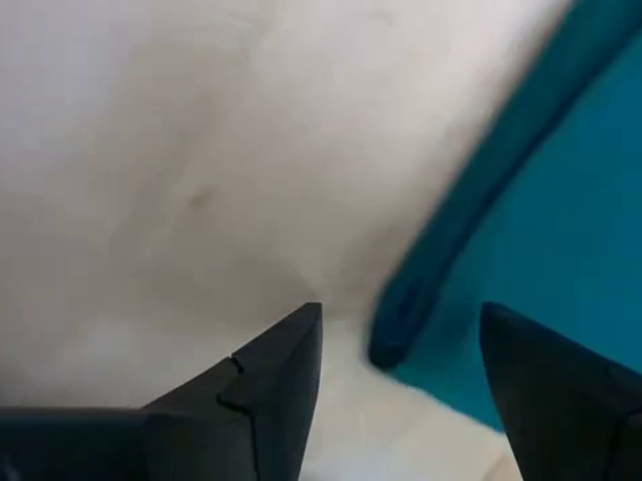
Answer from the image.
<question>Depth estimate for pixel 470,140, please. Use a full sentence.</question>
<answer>Measured from the camera, pixel 470,140 is 116 mm away.</answer>
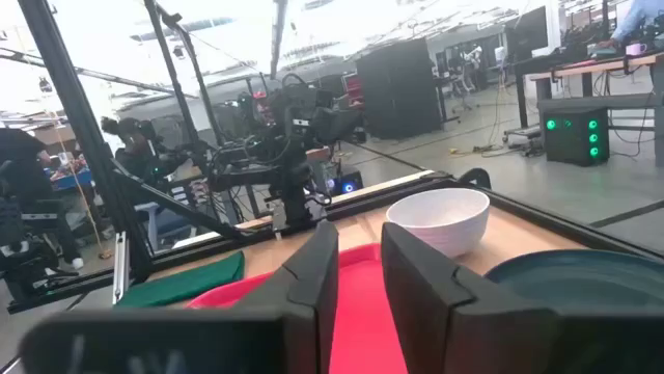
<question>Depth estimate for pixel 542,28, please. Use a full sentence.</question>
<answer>Measured from the camera, pixel 542,28 is 3352 mm away.</answer>
